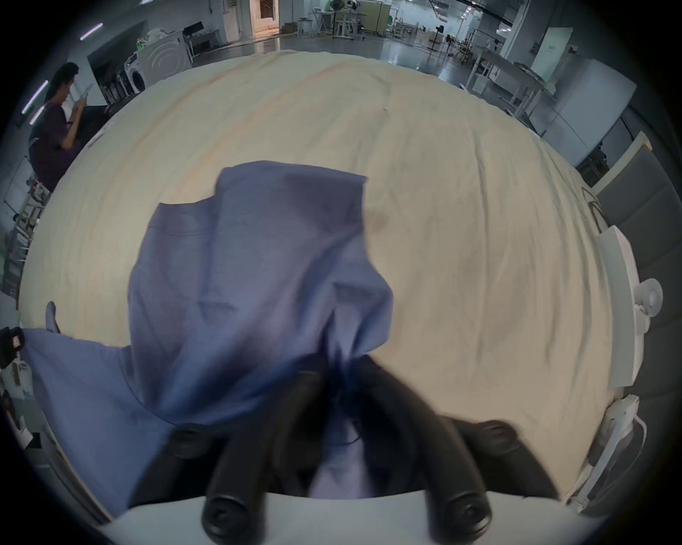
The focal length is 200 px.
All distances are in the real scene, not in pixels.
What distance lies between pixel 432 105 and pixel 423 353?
32.6 cm

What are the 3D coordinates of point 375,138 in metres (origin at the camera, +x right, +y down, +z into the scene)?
(0.033, -0.126, 0.163)

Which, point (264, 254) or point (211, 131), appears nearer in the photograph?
point (264, 254)

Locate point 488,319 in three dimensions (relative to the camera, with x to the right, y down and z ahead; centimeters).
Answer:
(10.1, 3.2, 11.3)

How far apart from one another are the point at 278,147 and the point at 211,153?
6.9 cm

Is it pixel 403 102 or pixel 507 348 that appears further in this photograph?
pixel 403 102

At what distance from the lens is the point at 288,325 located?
0.325ft

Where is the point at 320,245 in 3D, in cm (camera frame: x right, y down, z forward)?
(-1.1, -1.5, 11.1)

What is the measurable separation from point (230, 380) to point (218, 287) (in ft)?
0.17

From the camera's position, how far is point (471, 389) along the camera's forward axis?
0.10 m

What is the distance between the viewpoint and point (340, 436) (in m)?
0.08

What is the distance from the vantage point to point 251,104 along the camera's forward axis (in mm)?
181

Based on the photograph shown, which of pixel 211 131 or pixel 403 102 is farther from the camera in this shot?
pixel 403 102

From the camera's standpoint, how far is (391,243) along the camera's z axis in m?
0.13

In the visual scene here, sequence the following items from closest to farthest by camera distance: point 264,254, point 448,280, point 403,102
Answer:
point 264,254, point 448,280, point 403,102

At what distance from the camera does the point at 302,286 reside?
0.341 ft

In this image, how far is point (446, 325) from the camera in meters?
0.11

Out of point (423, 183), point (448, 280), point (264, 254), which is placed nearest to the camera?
point (264, 254)

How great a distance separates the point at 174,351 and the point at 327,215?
12.6 centimetres

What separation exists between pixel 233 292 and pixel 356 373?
7.0cm

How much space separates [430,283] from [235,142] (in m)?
0.21

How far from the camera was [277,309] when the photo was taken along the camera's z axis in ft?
0.32

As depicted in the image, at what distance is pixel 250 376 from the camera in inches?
3.61
